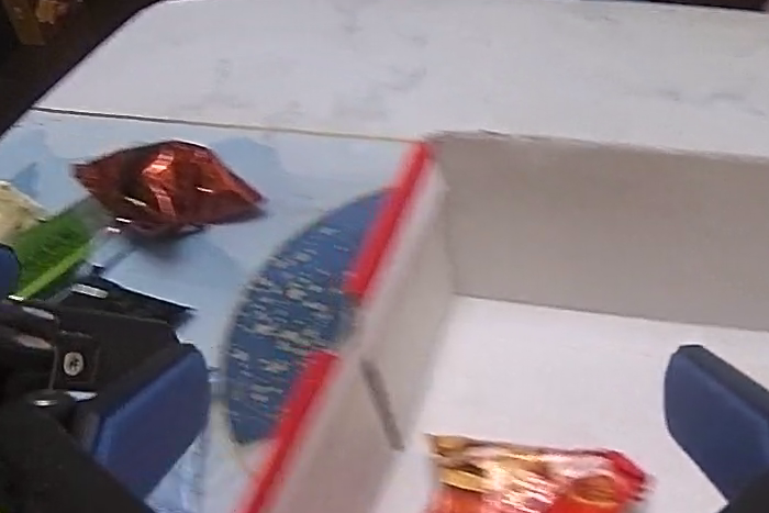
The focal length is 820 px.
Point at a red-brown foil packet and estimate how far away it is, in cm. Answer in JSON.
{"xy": [173, 187], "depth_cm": 46.4}
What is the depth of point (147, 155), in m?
0.467
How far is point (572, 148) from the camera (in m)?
0.351
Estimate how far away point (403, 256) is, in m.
0.340
